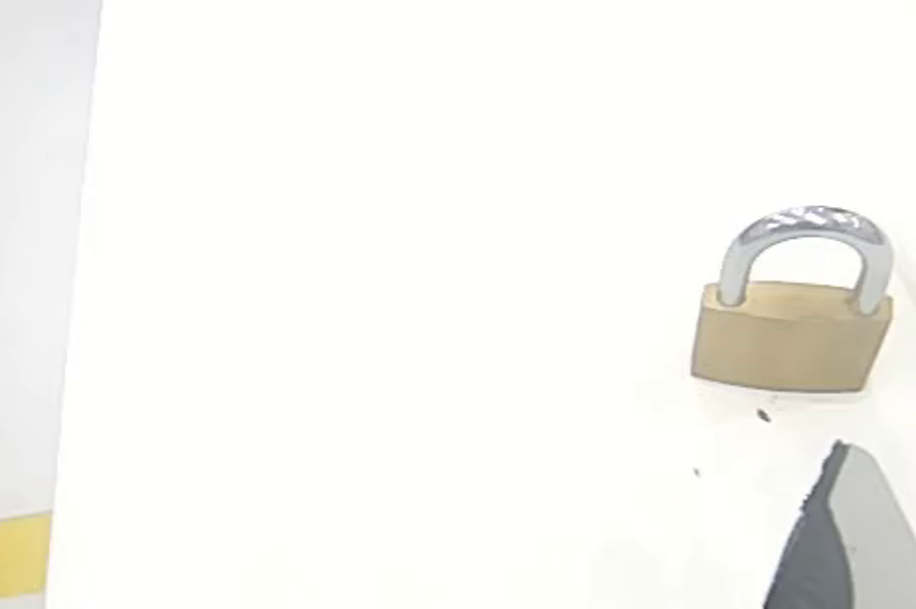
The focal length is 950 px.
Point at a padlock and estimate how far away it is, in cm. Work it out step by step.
Location: (794, 329)
Endpoints: (709, 284), (893, 312)
Size in pixels = √((893 − 709)² + (312 − 284)²) = 186 px
Actual size ≈ 4.5 cm
Depth = focal length × actual size ÷ size in pixels = 950 × 4.5 ÷ 186 = 23.0 cm
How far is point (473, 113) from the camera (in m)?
0.338
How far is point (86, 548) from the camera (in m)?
0.276
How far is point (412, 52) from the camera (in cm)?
36.2
